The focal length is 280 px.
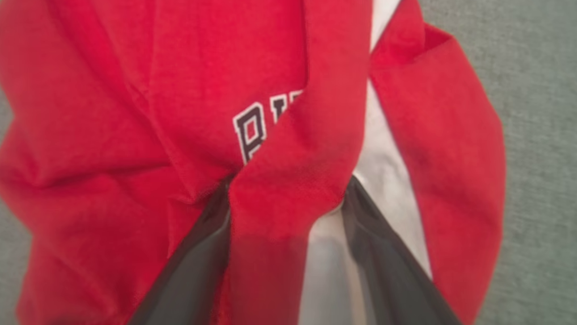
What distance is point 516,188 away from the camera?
100mm

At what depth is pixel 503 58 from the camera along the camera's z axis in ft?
0.379

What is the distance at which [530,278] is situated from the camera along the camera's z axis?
0.093m

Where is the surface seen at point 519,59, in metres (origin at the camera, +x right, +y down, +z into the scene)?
(0.101, -0.045, 0.116)

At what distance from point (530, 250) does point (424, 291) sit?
0.062 metres

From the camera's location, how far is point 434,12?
12.2 centimetres

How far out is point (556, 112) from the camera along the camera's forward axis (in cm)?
10.9

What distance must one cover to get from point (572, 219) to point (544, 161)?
0.89 inches

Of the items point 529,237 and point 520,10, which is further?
point 520,10

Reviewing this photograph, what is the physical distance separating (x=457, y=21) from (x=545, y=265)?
10.4cm

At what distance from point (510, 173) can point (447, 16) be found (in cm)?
7.4

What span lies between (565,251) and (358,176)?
7.8 cm

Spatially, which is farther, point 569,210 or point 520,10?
point 520,10

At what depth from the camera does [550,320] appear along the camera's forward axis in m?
0.090

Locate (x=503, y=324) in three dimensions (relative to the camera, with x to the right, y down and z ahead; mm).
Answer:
(69, 53, 90)

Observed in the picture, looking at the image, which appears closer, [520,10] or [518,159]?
[518,159]

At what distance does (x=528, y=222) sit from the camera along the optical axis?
0.320 ft

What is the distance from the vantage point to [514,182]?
3.98 inches

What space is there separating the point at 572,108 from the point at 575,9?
0.205 feet

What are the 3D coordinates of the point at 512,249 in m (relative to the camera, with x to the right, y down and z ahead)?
(0.077, 0.030, 0.095)

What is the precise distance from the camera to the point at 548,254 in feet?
0.312
